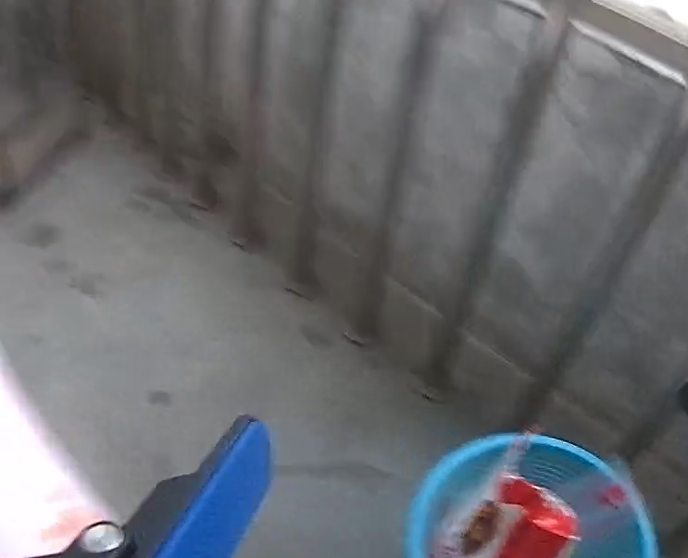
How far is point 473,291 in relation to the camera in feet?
2.321

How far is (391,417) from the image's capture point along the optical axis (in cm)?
81.8

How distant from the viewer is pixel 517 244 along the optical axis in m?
0.751

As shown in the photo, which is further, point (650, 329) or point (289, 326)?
point (289, 326)

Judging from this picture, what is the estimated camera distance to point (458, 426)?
2.674 feet

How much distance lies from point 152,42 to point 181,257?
0.466 metres

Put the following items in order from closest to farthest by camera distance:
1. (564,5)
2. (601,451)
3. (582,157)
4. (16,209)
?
(564,5) → (582,157) → (601,451) → (16,209)

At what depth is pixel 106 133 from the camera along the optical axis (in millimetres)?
1293

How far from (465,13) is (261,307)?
576 mm

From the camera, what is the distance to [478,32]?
1.893 ft

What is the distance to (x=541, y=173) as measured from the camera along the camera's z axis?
0.671m

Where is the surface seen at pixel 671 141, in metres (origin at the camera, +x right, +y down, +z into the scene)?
(0.286, -0.126, 0.432)

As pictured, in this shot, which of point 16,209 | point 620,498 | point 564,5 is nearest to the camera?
point 564,5

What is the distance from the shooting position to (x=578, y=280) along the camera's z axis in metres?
0.710

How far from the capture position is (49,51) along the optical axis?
1.404m

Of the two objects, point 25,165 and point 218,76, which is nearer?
point 218,76

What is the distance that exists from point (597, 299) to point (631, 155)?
17.5 centimetres

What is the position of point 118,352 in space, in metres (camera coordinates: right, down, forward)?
(-0.369, 0.114, 0.857)

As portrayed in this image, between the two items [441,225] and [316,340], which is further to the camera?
[316,340]

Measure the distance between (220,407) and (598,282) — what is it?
0.549 metres

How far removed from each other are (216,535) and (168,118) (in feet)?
3.900

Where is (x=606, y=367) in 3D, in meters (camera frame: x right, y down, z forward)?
(0.370, 0.130, 0.741)

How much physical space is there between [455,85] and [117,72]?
98.4cm
